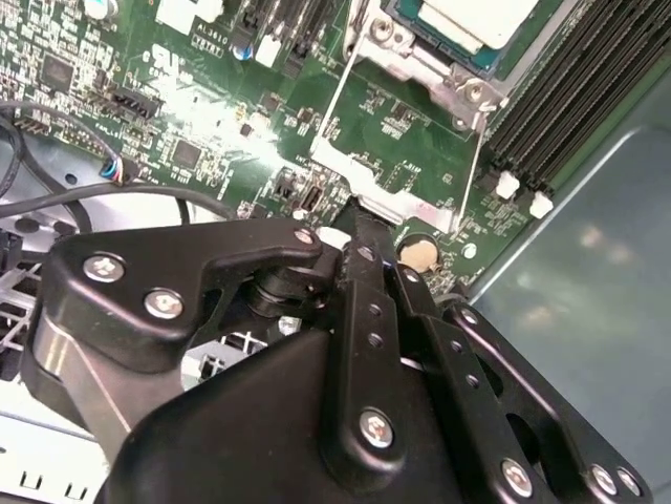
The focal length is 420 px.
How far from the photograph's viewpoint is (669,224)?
15.3 centimetres

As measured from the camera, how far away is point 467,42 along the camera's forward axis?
0.523 ft

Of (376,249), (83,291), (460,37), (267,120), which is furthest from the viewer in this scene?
(267,120)

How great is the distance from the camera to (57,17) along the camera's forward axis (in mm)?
158

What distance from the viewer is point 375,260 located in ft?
0.41

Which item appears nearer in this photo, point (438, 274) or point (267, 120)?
point (267, 120)

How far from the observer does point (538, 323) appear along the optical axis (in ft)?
0.75

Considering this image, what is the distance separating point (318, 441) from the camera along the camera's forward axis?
0.206 ft

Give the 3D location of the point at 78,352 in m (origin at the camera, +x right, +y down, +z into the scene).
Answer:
(-0.041, 0.016, 0.066)

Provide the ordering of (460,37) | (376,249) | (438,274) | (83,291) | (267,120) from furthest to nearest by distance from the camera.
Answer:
(438,274) → (267,120) → (460,37) → (376,249) → (83,291)

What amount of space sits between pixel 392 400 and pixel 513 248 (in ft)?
0.56

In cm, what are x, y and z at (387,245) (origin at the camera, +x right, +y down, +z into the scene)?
(1.8, -0.2, 14.3)

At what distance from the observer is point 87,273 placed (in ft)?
0.22

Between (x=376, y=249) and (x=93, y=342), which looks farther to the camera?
(x=376, y=249)

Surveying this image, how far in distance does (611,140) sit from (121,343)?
0.21m

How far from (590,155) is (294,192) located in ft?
0.46

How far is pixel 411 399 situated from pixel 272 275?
0.04 m

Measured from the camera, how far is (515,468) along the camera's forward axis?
67 mm

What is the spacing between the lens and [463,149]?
189mm

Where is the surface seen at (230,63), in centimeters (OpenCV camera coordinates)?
(-4.2, -7.6, 16.8)

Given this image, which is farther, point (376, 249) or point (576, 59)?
point (576, 59)

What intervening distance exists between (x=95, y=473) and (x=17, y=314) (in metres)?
0.08

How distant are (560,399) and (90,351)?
101 mm
